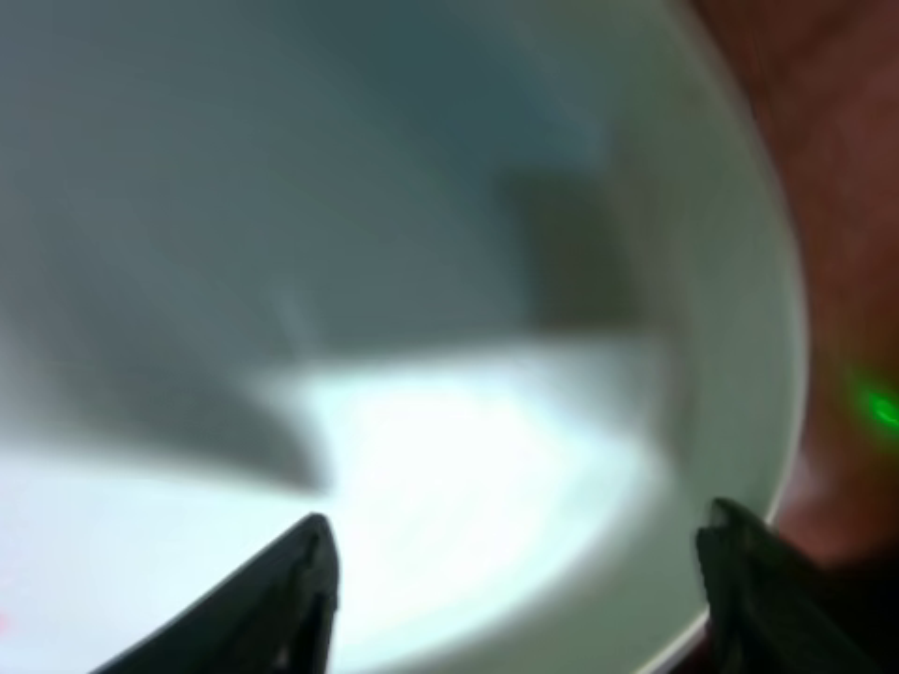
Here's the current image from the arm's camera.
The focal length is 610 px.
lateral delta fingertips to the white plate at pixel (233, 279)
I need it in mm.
Left: 37 mm

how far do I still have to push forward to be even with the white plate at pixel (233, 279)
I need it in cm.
Roughly 0.7 cm

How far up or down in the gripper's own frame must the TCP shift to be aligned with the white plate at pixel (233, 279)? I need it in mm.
Up: 43 mm

